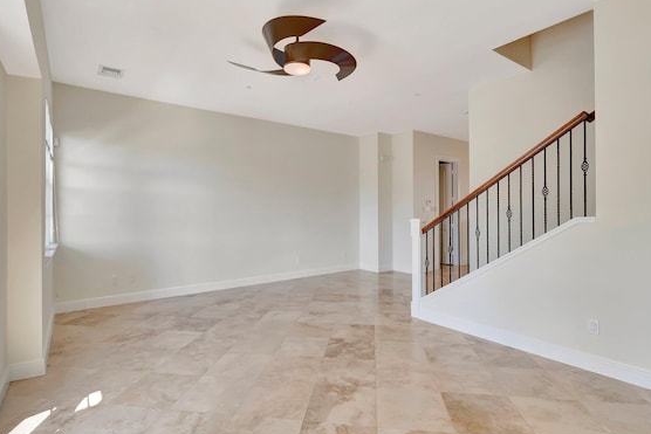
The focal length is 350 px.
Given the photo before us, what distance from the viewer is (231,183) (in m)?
5.60

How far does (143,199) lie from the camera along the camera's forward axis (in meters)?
4.81

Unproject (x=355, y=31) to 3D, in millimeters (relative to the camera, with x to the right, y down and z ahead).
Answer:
(257, -1588, 3000)

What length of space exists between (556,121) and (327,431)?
381 centimetres

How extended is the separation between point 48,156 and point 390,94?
4.00 meters

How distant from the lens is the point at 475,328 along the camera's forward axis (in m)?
3.48

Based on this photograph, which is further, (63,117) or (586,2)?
(63,117)

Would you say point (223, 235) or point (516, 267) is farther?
point (223, 235)

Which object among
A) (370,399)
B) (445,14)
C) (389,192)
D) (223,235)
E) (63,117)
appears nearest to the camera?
(370,399)

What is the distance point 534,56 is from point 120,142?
16.9ft

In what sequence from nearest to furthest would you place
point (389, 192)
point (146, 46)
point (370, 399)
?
point (370, 399)
point (146, 46)
point (389, 192)

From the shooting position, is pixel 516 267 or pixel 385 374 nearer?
pixel 385 374

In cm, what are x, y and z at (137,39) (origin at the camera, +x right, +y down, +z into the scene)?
(-167, -159, 315)

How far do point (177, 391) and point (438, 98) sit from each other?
4522mm

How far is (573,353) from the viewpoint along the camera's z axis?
278 cm

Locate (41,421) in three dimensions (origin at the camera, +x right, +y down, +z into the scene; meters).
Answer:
(-1.71, 1.23, 2.11)

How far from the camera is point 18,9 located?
186cm

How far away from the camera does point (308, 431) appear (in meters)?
1.98

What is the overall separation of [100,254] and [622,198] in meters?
5.43

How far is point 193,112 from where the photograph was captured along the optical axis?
5209 mm

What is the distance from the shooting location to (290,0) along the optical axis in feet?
8.50

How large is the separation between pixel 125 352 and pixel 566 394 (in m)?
3.47

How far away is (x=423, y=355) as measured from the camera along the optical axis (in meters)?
3.03
